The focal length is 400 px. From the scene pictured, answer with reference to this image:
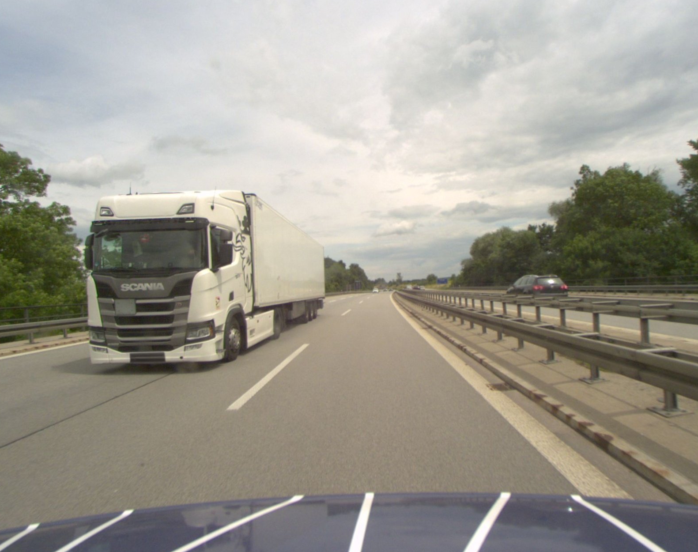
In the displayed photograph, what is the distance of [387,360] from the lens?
29.6ft

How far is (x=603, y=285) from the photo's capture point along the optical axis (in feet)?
48.3

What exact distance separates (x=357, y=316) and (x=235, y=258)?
13.4 meters

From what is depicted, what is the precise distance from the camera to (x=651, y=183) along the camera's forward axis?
53.7 m

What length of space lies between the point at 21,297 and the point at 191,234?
20966 mm

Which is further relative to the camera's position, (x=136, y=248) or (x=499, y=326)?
(x=136, y=248)

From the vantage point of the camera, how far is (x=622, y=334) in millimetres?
7638

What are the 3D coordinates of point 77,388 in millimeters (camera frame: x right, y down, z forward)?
(-4784, 2006, 7326)

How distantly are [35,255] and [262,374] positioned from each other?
27.6 m

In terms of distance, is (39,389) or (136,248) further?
(136,248)

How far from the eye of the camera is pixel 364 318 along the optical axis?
2106cm

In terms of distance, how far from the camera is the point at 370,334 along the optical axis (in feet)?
42.7

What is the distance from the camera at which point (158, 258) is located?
942cm

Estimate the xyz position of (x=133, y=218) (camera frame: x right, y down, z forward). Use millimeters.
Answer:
(-4116, -1084, 8024)

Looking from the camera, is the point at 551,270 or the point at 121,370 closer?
the point at 121,370

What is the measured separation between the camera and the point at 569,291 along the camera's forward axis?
587 inches

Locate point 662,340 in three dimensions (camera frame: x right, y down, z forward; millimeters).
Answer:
(5808, 1194, 7075)

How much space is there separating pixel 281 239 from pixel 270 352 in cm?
410

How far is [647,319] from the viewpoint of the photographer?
18.7ft

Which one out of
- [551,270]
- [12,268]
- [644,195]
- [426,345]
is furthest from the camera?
[551,270]

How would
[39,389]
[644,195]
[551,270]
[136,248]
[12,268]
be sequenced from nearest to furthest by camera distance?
[39,389] < [136,248] < [12,268] < [644,195] < [551,270]

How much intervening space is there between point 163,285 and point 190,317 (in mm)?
795

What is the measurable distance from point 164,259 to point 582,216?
59865 mm
